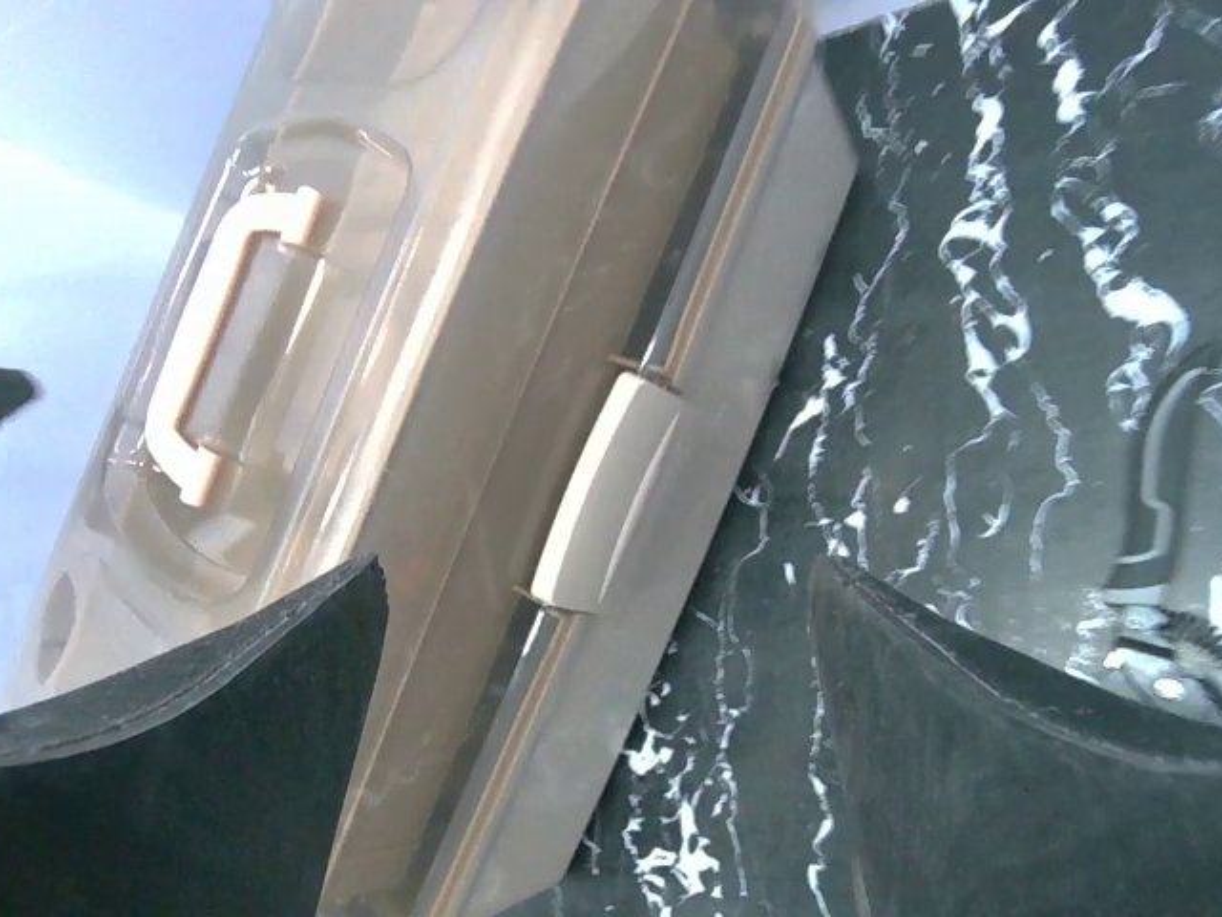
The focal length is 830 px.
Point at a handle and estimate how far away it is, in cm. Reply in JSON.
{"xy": [1161, 449], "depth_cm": 30.8}
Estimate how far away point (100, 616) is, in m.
0.35
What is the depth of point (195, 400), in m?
0.32
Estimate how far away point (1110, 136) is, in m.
0.35
